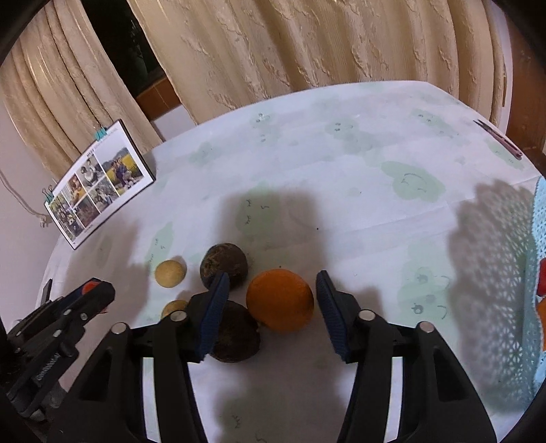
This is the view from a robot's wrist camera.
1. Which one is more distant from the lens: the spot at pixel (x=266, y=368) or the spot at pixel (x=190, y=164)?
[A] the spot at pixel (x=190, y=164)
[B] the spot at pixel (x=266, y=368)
[A] the spot at pixel (x=190, y=164)
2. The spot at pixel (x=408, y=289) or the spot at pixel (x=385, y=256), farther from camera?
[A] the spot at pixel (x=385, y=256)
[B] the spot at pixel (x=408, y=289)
[A] the spot at pixel (x=385, y=256)
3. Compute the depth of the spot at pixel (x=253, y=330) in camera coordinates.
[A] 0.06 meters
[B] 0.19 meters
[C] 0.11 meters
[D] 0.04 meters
[C] 0.11 meters
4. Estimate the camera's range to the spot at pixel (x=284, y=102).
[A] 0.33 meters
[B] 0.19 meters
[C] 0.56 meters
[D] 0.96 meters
[A] 0.33 meters
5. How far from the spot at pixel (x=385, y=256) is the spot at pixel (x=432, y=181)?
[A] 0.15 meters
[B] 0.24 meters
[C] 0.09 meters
[C] 0.09 meters
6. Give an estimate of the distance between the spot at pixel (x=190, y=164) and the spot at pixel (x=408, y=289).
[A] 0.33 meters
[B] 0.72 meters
[A] 0.33 meters
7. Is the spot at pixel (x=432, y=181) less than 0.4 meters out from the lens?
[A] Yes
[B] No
[A] Yes
